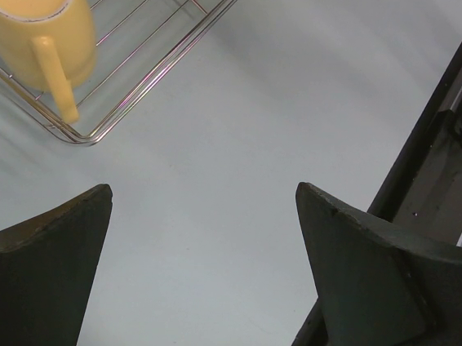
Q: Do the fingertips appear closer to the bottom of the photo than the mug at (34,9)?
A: Yes.
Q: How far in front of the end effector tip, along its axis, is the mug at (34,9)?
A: 12.1 centimetres.
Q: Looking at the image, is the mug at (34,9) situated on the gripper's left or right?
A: Left.
